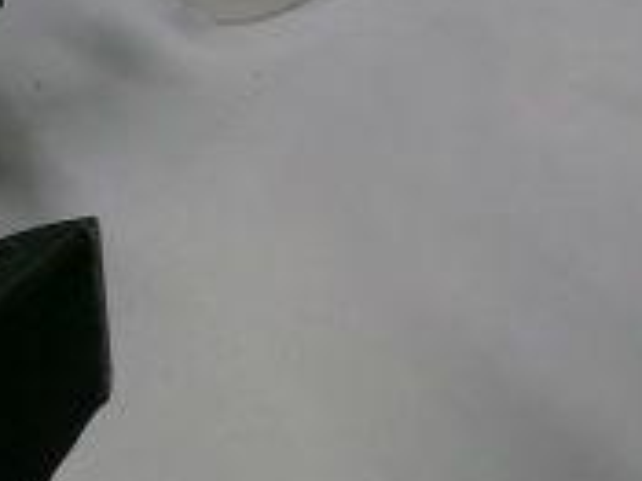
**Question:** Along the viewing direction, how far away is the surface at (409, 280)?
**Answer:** 24.6 cm

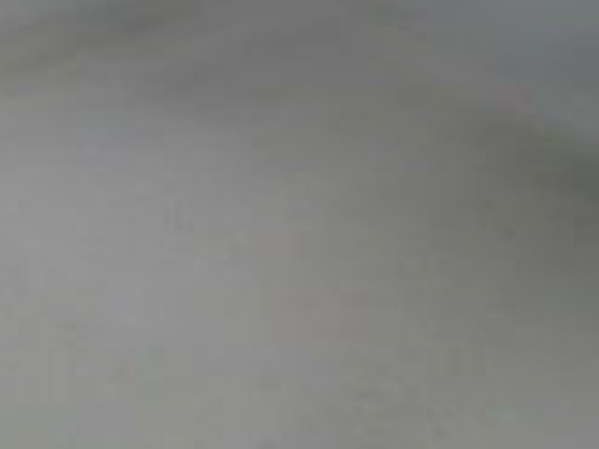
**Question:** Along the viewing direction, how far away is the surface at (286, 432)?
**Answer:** 19.0 cm

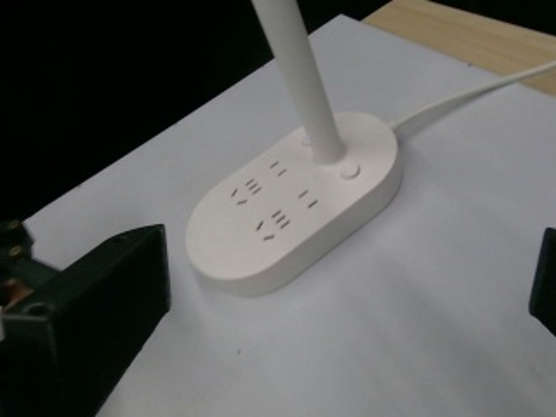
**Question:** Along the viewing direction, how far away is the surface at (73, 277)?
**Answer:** 7.5 cm

